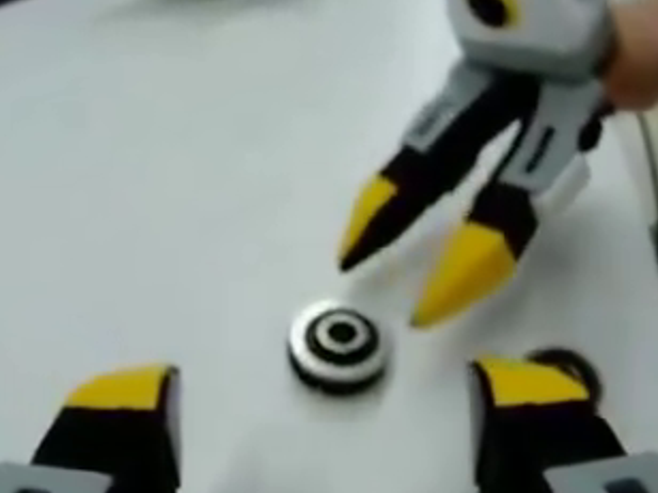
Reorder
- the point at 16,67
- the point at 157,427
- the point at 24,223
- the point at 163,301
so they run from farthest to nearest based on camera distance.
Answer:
the point at 16,67, the point at 24,223, the point at 163,301, the point at 157,427

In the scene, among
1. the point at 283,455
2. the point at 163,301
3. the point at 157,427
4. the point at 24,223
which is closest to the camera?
the point at 157,427

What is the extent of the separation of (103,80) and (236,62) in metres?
0.148

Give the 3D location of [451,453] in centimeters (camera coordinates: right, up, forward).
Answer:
(4.9, -8.5, 16.6)

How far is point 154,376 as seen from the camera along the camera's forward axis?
103 mm

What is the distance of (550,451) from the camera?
0.236 feet

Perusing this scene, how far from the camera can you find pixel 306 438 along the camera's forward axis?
0.169 meters

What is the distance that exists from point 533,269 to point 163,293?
201 mm

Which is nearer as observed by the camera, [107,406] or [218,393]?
[107,406]

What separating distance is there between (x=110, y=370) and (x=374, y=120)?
0.939ft

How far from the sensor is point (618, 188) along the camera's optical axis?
31.3cm

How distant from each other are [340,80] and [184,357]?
13.23 inches

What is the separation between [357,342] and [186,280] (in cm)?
9.7

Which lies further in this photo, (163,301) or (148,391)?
(163,301)

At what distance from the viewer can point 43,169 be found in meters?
0.286

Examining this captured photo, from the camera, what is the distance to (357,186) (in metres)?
0.297

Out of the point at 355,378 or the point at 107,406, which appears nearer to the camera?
the point at 107,406

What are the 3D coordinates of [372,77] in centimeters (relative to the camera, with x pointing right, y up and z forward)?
(4.6, 17.3, 44.4)

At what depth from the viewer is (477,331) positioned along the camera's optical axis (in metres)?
0.212

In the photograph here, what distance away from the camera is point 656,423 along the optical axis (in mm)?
166

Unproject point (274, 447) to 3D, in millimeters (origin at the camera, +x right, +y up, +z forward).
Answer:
(-20, -80, 165)

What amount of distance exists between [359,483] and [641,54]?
0.243m

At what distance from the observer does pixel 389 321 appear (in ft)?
0.711
